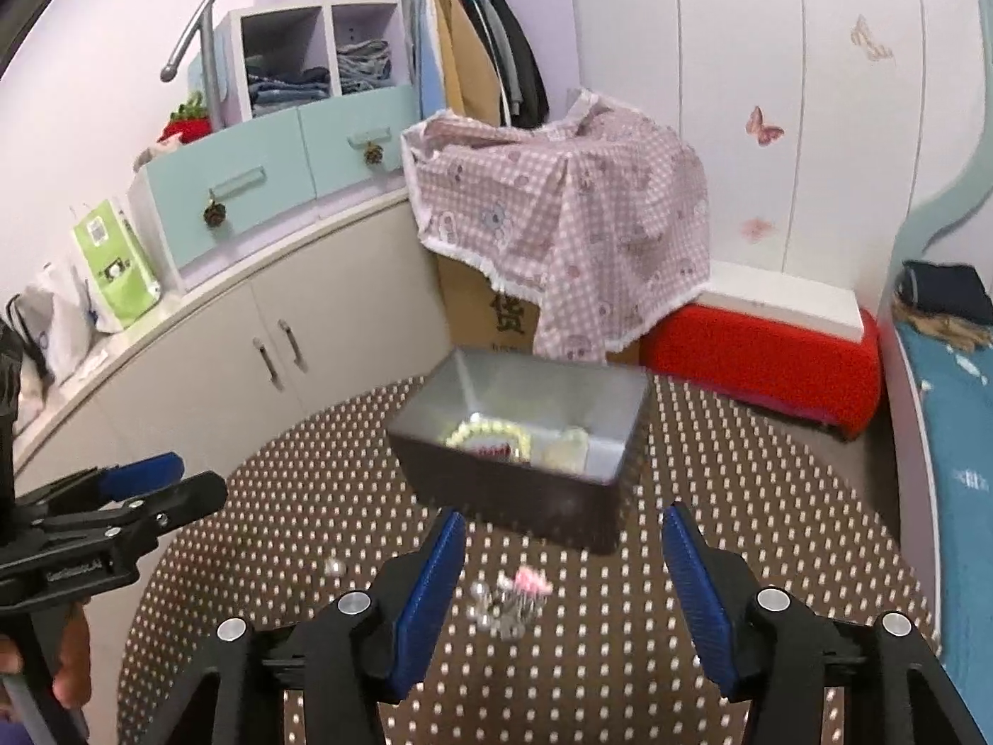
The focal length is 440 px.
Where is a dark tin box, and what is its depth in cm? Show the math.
Location: (545, 396)
Opposite edges: (495, 522), (536, 357)
Span in pixels = √((536 − 495)² + (522 − 357)²) = 170 px
Real span ≈ 11.2 cm
Depth = focal length × real span / span in pixels = 440 × 11.2 / 170 = 29.0 cm
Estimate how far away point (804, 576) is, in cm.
21.8
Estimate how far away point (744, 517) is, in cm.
25.8
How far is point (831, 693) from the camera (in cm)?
16.0
